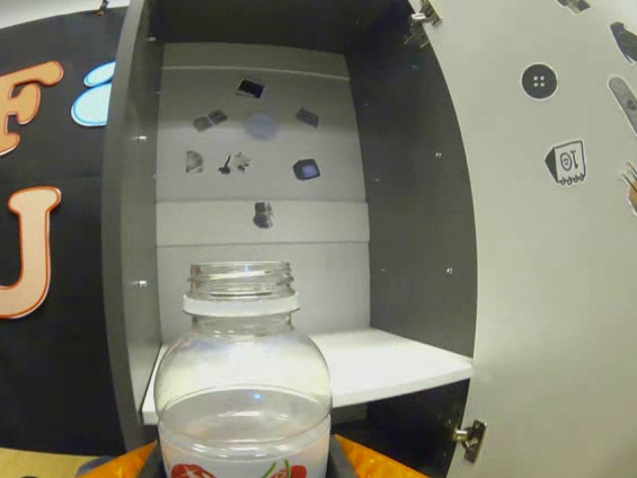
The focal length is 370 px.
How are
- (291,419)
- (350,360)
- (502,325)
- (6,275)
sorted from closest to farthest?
(291,419), (502,325), (350,360), (6,275)

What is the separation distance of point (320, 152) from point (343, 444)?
59.1cm

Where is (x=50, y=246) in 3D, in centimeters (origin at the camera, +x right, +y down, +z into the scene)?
(-56.0, 0.0, 60.8)

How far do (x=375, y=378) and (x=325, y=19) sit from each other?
2.110 feet

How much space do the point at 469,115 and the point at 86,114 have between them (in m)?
0.802

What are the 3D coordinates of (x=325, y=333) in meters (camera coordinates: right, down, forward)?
(0.015, 0.174, 0.576)

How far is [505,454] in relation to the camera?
0.891ft

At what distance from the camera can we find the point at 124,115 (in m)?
0.246

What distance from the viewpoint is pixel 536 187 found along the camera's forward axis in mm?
294

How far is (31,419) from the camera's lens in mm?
528

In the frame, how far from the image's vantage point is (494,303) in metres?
0.344

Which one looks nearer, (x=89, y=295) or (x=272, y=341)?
(x=272, y=341)

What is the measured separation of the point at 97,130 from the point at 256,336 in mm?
822

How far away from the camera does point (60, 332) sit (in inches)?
23.26

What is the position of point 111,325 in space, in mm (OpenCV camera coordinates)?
(-151, 70, 226)

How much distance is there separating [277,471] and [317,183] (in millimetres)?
576

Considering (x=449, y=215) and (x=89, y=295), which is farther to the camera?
(x=89, y=295)

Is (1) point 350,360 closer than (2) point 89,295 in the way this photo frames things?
Yes

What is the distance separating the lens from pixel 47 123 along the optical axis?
2.121ft

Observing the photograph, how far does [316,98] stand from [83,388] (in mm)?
848

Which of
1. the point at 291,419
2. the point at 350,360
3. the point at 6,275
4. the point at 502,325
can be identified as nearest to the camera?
the point at 291,419

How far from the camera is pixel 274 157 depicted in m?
0.615

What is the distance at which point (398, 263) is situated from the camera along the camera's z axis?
0.553 metres
